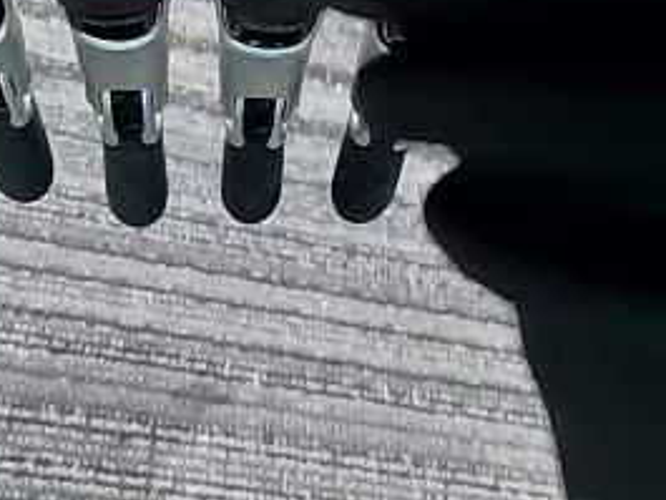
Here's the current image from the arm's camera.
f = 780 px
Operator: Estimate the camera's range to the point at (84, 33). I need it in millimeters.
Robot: about 145 millimeters
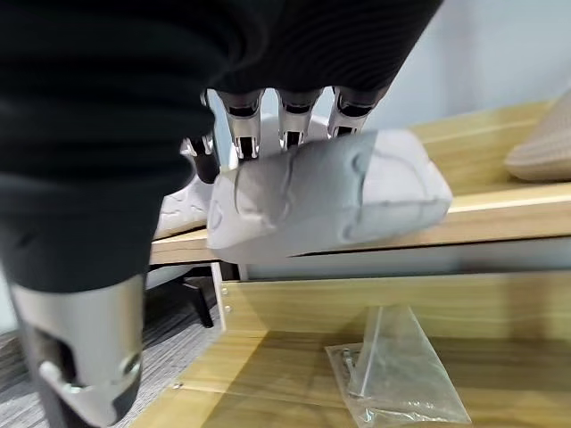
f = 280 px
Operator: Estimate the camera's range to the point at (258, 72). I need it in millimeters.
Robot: about 76 millimeters
